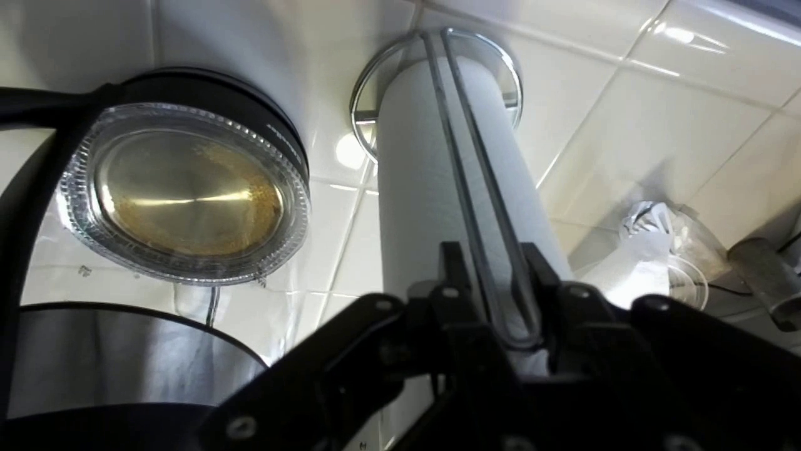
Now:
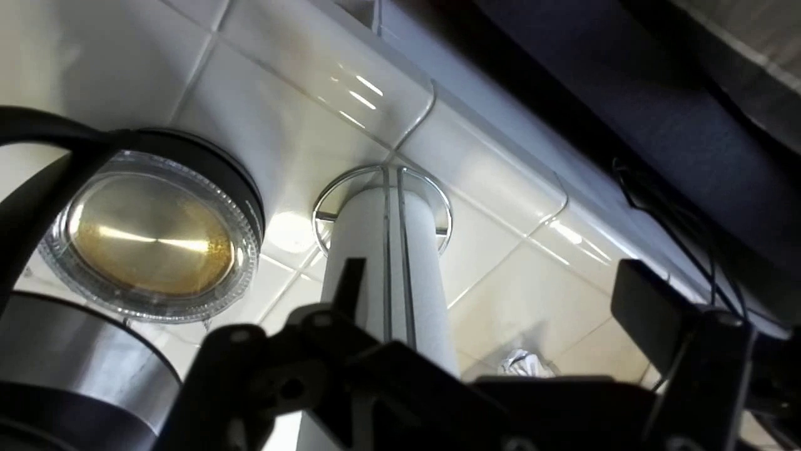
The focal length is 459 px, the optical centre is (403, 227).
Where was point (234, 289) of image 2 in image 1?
[296, 228]
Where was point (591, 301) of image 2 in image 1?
[723, 115]
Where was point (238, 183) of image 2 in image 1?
[252, 107]
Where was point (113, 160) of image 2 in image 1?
[102, 123]
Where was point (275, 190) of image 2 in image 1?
[300, 104]
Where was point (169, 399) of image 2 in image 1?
[244, 377]
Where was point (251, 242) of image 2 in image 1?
[290, 172]
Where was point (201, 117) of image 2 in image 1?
[186, 44]
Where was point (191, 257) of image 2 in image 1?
[238, 207]
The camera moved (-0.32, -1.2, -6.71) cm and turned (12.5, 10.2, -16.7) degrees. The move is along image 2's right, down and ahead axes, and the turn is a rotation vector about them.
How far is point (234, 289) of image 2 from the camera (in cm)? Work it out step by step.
Match in image 1: (296, 228)
Lens distortion: small
Corrected for the turn = (296, 228) rotated by (-12.5, -10.2, 16.7) degrees = (193, 285)
Shift in x = 193 - 234 = -41 px
Pixels from centre = 193 - 403 = -210 px
Depth = (focal length * move right - pixels from centre * move ahead) / shift = (459 * (-0.32) - (-210) * (-6.71)) / (-41) = (-146.88 - 1409.1) / (-41) = -1555.98 / (-41) = 38.0 cm
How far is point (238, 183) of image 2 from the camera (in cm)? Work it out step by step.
Match in image 1: (252, 107)
Lens distortion: small
Corrected for the turn = (252, 107) rotated by (-12.5, -10.2, 16.7) degrees = (194, 153)
Shift in x = 194 - 238 = -44 px
Pixels from centre = 194 - 403 = -209 px
Depth = (focal length * move right - pixels from centre * move ahead) / shift = (459 * (-0.32) - (-209) * (-6.71)) / (-44) = (-146.88 - 1402.39) / (-44) = -1549.27 / (-44) = 35.2 cm
